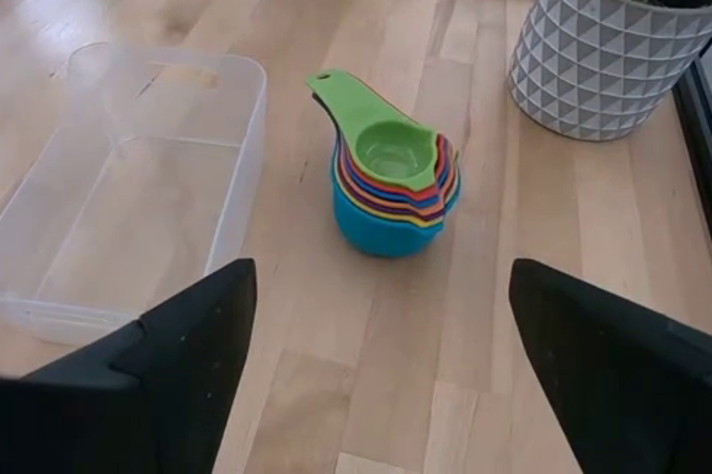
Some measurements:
Question: If you use the cups as a reference, is the potted plant on the left or the right in the photo?
1. left
2. right
Answer: 2. right

Question: The potted plant won't move. To reach it, does the basket at 109,191 go up or down in the image?
1. up
2. down
Answer: 1. up

Question: Direction in the image for moving the cups to the potted plant? Pick up or down.
1. up
2. down
Answer: 1. up

Question: Could you check if the cups is to the left or right of the basket at 109,191 in this image?
1. right
2. left
Answer: 1. right

Question: Is the cups too wide for gripper fingers that max out at 6cm?
1. No
2. Yes
Answer: 2. Yes

